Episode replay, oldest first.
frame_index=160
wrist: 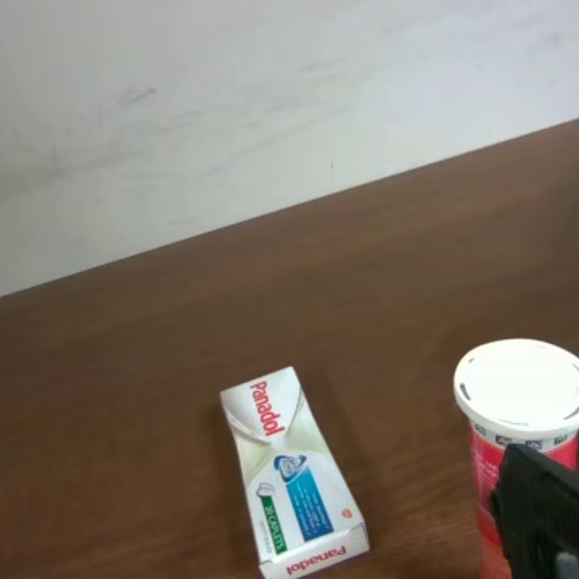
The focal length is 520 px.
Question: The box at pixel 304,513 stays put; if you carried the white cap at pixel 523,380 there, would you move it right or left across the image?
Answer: left

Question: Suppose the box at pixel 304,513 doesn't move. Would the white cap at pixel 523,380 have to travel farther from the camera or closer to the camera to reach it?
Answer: farther

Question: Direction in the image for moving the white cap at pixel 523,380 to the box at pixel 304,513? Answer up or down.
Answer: down

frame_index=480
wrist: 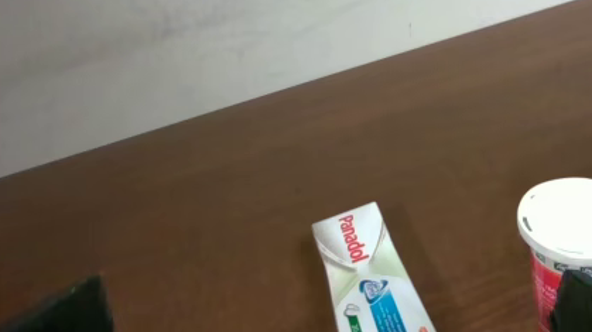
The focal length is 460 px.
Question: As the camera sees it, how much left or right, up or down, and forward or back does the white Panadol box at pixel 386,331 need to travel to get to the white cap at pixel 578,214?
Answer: 4.9cm to the right / 8.1cm up / 10.4cm back

